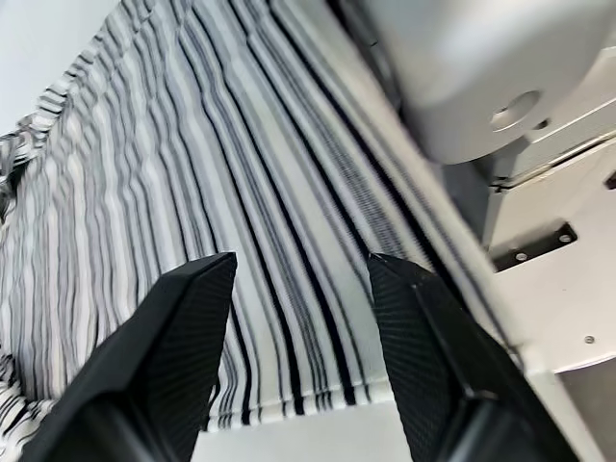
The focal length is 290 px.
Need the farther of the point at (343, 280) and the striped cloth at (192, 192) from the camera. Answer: striped cloth at (192, 192)
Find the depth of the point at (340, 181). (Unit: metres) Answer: 0.134
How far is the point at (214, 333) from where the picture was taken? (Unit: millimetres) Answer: 83
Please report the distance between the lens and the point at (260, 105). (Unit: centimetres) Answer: 17.0
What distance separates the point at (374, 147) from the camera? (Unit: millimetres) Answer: 128
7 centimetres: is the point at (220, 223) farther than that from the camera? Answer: Yep
